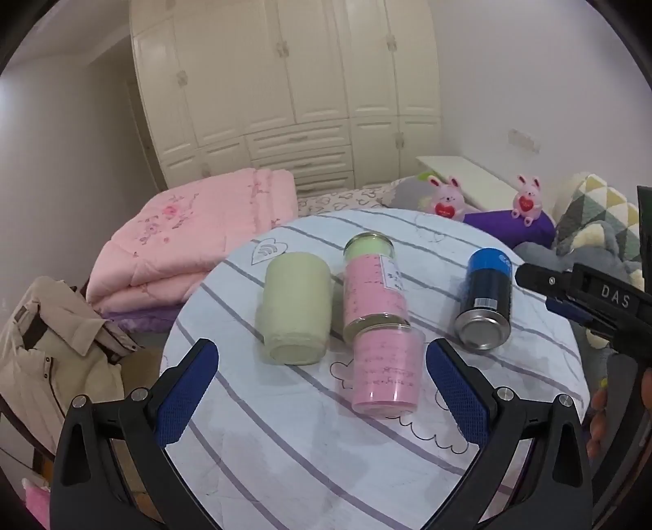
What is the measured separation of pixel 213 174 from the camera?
1837 millimetres

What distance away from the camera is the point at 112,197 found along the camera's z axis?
6.656 feet

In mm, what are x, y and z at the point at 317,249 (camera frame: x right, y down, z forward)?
(-5, -31, 403)

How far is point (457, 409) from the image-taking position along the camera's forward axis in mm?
75

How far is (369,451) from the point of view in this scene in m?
0.172

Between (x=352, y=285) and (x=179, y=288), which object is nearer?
(x=352, y=285)

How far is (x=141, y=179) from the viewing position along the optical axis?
262.4 centimetres

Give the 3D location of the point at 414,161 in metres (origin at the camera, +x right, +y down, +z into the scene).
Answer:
(0.792, -0.900, 1.880)

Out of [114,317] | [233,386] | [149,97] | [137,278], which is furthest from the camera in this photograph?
[149,97]

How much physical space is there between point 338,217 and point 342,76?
1.621 m

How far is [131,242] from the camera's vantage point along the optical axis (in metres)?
0.826

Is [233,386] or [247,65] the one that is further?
[247,65]

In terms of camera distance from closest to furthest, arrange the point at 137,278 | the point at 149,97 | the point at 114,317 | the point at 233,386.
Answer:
the point at 233,386
the point at 137,278
the point at 114,317
the point at 149,97

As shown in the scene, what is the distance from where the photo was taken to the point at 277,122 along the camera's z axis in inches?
64.63

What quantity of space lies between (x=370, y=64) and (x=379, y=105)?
0.349 meters

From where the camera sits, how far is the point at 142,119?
2355 millimetres

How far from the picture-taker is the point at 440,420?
18.1 centimetres

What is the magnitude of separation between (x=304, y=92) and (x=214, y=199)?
3.610 ft

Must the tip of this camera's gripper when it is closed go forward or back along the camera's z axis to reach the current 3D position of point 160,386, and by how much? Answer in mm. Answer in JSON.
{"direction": "back", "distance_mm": 61}

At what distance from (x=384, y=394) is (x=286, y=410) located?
3.96 inches

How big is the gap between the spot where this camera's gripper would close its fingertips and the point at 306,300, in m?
0.116

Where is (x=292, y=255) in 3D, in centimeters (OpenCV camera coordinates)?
(-3.1, -1.5, 27.8)

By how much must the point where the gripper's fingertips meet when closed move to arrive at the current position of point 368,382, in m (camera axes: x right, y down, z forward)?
(0.038, 0.054, 0.048)

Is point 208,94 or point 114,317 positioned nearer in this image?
point 114,317

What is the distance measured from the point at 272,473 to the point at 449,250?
0.376m

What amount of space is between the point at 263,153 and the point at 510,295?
6.358ft

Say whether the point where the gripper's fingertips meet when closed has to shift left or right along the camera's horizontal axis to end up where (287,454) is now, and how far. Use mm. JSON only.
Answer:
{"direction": "left", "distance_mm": 29}
